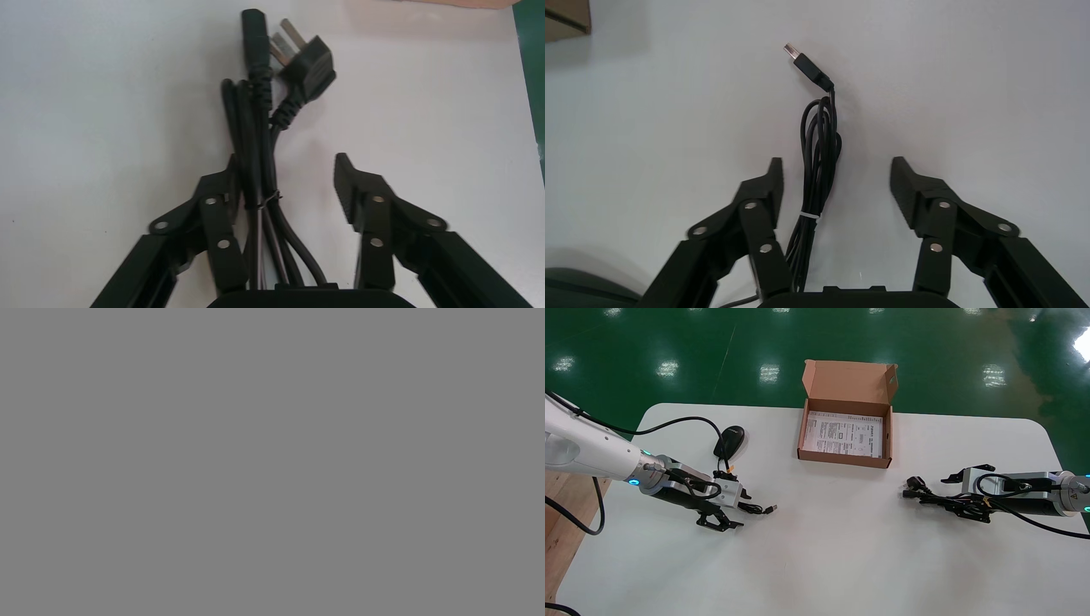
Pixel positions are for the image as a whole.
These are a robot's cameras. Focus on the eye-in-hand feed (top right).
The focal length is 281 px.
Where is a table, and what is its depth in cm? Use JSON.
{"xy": [842, 168], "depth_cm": 19.4}
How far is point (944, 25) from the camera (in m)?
0.175
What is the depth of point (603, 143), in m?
0.223
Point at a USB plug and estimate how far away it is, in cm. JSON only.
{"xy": [802, 60], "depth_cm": 17.9}
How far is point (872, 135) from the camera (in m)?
0.188
